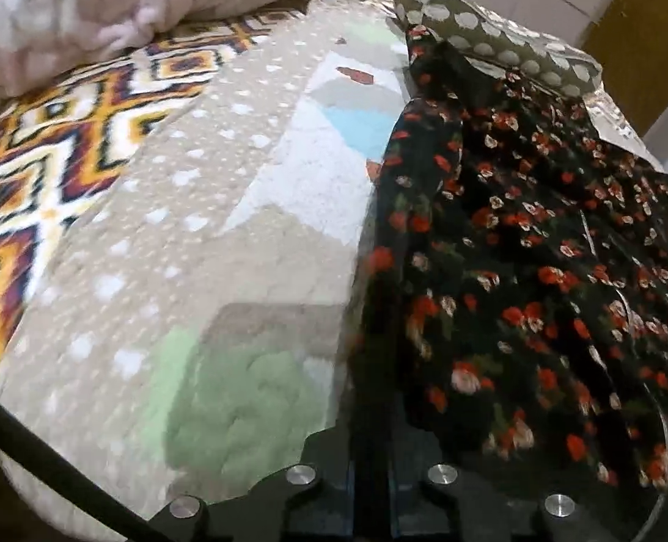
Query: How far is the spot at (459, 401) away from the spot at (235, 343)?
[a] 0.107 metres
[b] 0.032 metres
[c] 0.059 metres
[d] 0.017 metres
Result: a
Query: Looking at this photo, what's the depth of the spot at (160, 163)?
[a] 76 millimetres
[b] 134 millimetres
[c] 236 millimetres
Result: c
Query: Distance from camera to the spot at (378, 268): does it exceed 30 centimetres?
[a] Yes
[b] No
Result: b
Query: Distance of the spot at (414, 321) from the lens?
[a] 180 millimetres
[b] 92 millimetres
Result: a
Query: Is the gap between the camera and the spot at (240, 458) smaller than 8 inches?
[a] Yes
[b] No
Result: a
